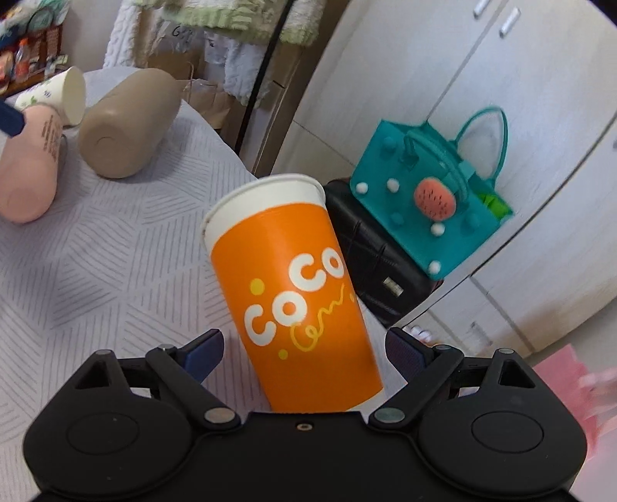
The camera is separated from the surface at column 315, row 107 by 744 mm.
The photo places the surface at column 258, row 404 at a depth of 161 mm.
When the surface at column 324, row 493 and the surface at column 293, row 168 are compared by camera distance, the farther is the surface at column 293, row 168.
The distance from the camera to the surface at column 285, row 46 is 736 mm.
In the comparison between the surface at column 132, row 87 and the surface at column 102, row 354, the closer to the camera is the surface at column 102, row 354.
